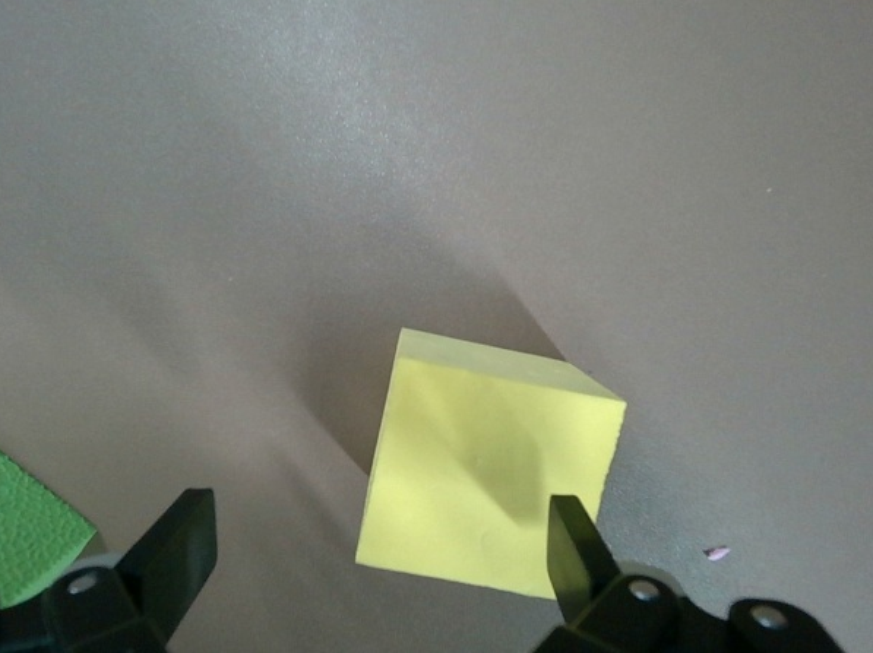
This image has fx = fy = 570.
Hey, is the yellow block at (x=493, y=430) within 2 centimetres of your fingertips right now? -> No.
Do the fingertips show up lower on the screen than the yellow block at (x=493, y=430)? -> Yes.
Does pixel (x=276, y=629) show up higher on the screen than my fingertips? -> No.
